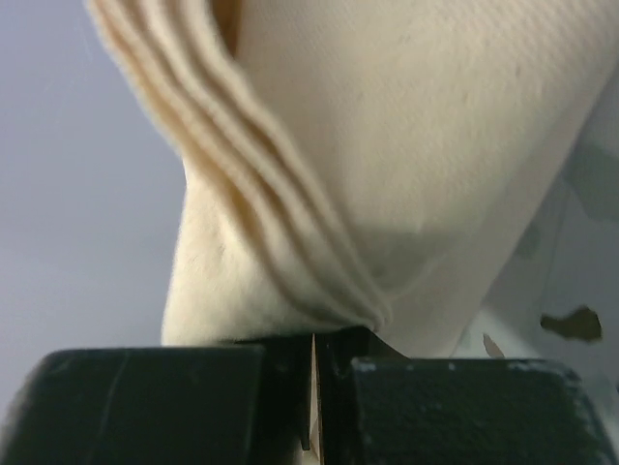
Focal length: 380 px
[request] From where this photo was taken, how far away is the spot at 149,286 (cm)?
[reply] The depth is 71.6cm.
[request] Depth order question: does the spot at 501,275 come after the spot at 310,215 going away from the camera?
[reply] yes
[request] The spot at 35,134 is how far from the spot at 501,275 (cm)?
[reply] Around 64.3cm.
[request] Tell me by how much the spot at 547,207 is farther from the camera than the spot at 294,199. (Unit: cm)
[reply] Looks like 2.4cm.
